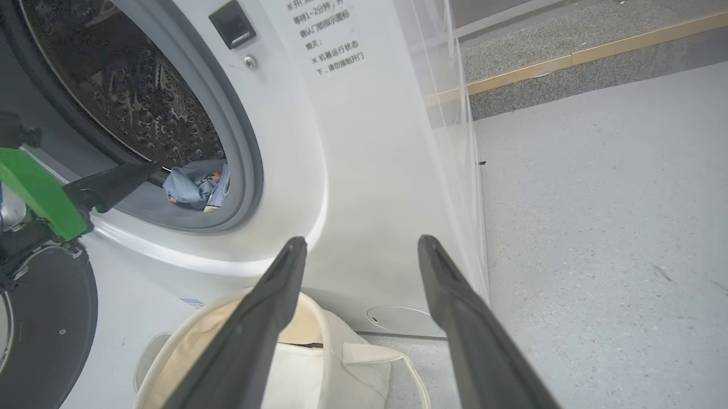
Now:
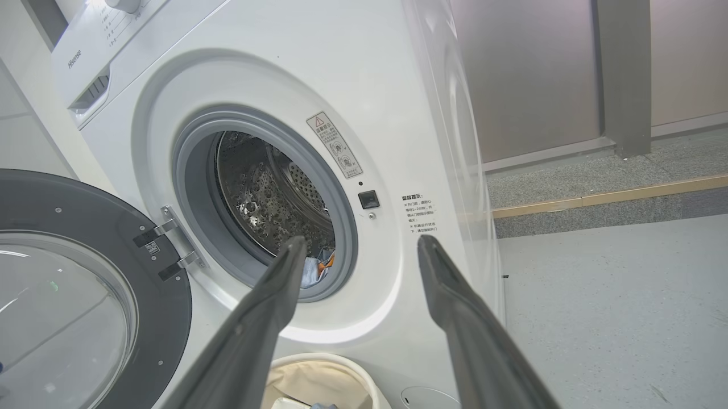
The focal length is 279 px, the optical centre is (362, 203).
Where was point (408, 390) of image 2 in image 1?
[374, 309]
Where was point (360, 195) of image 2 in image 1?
[215, 20]
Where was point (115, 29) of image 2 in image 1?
out of view
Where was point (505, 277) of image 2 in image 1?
[482, 164]
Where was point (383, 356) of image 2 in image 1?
[334, 280]
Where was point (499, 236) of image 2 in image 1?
[474, 118]
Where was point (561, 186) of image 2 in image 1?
[546, 45]
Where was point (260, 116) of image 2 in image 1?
out of view
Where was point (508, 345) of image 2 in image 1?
on the gripper
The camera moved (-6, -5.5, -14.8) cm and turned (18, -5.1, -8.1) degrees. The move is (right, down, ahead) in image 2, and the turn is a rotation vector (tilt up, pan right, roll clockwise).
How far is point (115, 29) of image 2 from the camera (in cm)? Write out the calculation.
In image 1: out of view, so can't triangulate
Depth ≈ 35.0 cm
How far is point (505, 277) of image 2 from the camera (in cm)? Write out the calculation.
In image 1: (482, 164)
Lens distortion: small
With the camera's turn undone = (482, 164) rotated by (-18, 5.1, 8.1) degrees = (513, 273)
Disparity in x = 513 − 505 = 8 px, too small to triangulate
Depth ≈ 79.4 cm
